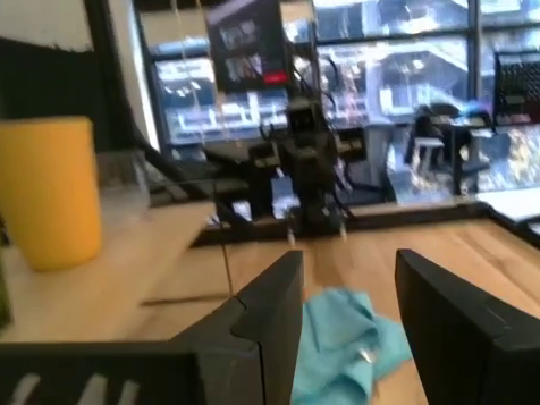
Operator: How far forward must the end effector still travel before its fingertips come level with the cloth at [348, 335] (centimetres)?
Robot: 23.5 cm.
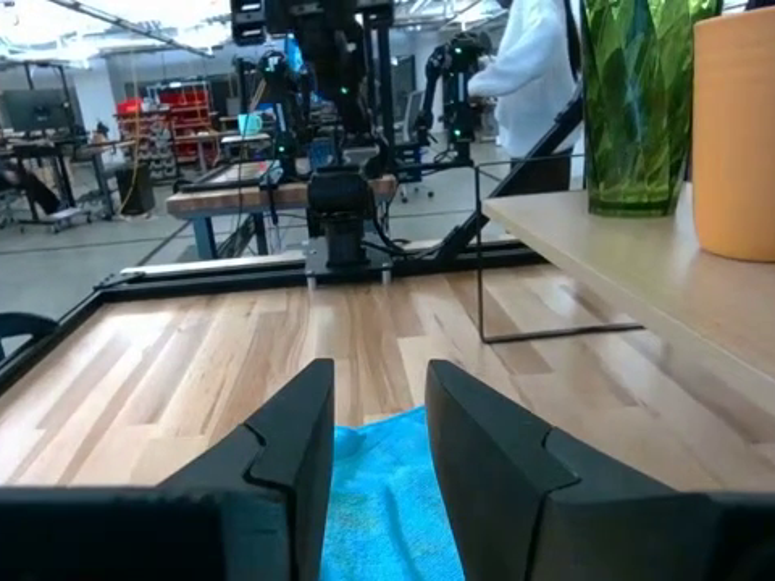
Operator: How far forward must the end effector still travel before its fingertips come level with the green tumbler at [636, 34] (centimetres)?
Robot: 29.5 cm.
